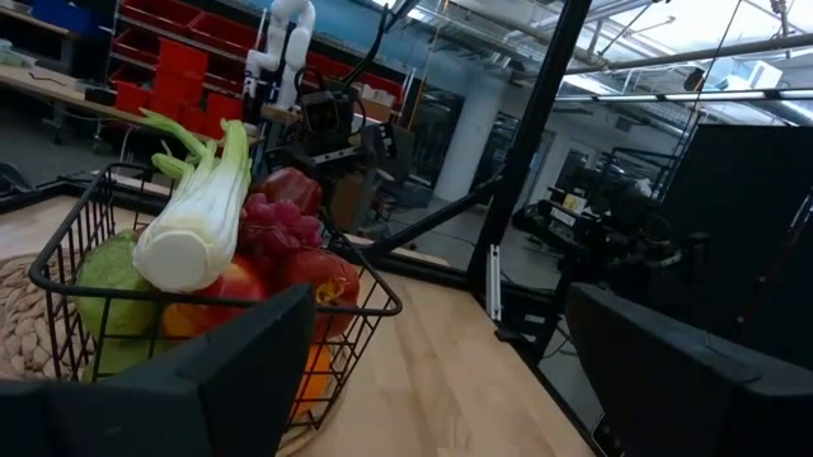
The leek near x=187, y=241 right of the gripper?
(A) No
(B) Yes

(A) No

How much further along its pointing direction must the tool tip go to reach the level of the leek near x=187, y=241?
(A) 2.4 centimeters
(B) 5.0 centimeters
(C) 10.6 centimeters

(C) 10.6 centimeters

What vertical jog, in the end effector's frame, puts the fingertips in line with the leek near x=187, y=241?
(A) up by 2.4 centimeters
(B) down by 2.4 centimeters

(B) down by 2.4 centimeters

